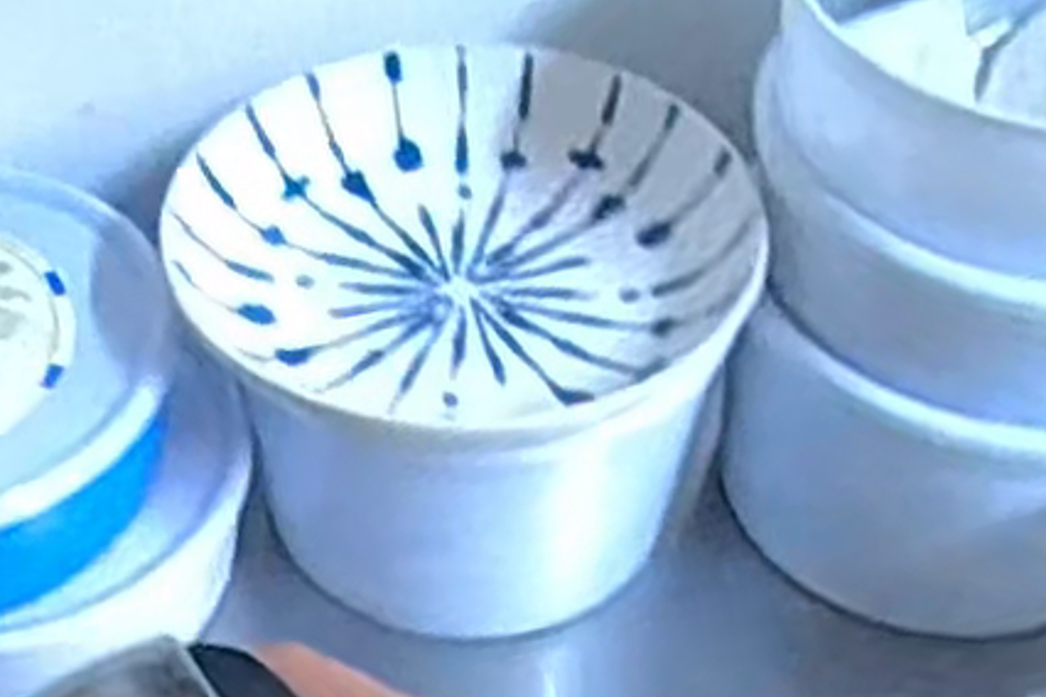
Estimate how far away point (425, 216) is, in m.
0.629
